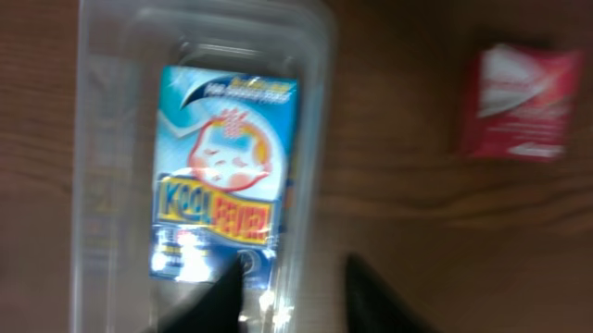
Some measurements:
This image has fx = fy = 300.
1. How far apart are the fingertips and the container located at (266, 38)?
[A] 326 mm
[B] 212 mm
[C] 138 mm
[B] 212 mm
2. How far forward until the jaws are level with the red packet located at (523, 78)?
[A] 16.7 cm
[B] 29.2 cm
[A] 16.7 cm
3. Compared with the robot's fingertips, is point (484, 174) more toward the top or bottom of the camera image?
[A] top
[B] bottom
[A] top
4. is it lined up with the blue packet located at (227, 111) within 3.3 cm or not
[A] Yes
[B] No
[B] No
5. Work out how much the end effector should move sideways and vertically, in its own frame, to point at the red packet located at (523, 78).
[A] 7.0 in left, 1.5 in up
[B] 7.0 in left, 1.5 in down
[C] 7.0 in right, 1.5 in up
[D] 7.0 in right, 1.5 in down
[C] 7.0 in right, 1.5 in up
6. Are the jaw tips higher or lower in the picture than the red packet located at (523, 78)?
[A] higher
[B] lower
[B] lower
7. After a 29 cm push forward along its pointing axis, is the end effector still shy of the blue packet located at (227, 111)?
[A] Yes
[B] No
[B] No
